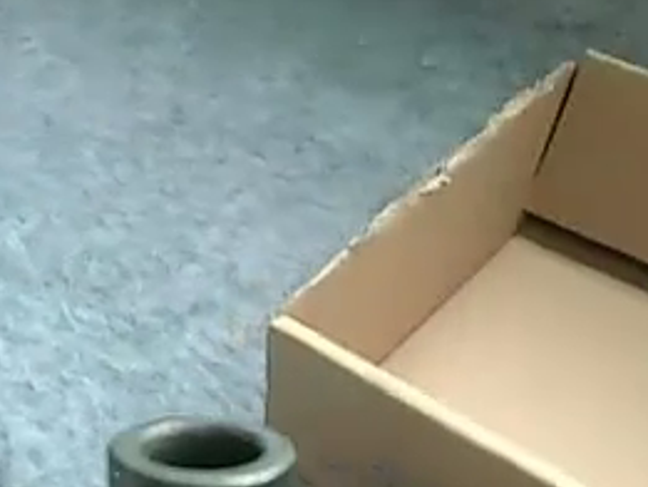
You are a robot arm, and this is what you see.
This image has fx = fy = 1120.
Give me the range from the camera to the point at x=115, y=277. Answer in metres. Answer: 0.332 m.
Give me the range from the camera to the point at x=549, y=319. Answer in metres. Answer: 0.325 m.
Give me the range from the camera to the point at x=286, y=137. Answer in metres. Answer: 0.393 m.
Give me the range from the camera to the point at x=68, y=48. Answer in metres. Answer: 0.435 m.
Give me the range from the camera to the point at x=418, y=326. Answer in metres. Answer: 0.318 m.
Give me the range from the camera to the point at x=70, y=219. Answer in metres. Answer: 0.352 m.
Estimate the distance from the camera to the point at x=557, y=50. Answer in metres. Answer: 0.448 m.
